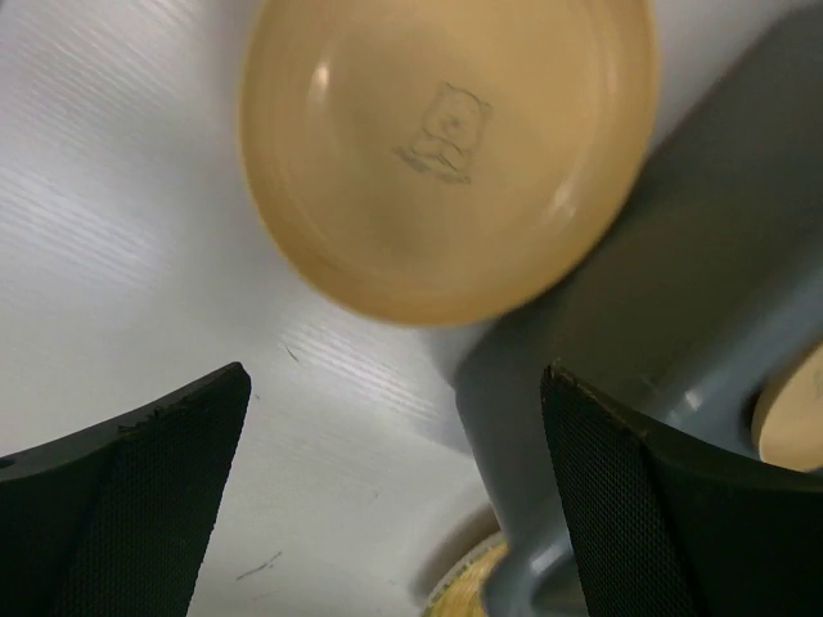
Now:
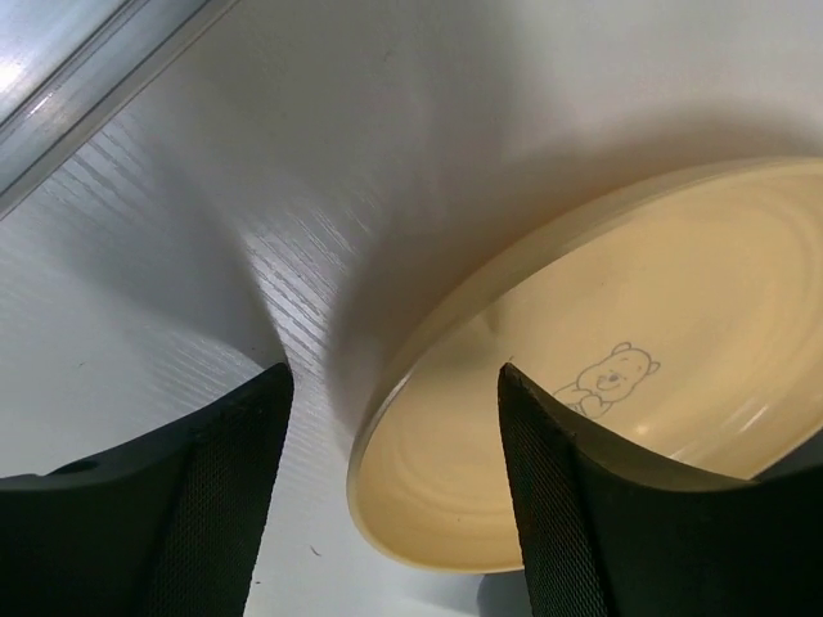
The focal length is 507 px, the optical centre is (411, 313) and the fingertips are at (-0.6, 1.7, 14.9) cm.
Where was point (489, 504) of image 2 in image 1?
[403, 276]
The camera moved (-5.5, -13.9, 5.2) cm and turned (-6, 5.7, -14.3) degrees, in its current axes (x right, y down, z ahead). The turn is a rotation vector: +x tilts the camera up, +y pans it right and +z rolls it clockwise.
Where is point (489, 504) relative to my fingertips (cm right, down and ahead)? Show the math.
In image 1: (403, 276)
Lens distortion: small
Without the rotation = (403, 276) rotated by (6, -5.7, 14.3) degrees = (369, 215)
Shift in y = 215 - 504 = -289 px
Pixels from centre = 215 - 313 = -98 px
Depth = (focal length * move down - pixels from centre * move ahead) / shift = (507 * (-13.9) - (-98) * 5.2) / (-289) = (-7047.3 - (-509.6)) / (-289) = -6537.7 / (-289) = 22.6 cm
Right of the camera = (x - centre x) * depth / focal length = (489 - 411) * 22.6 / 507 = 3.5 cm
Down from the camera = (y - centre y) * depth / focal length = (504 - 313) * 22.6 / 507 = 8.5 cm
From the fingertips = (right, down, depth) - fingertips = (3.5, 8.5, 22.6) - (-0.6, 1.7, 14.9) = (4.1, 6.8, 7.7) cm
Is that point where the fingertips would close? no
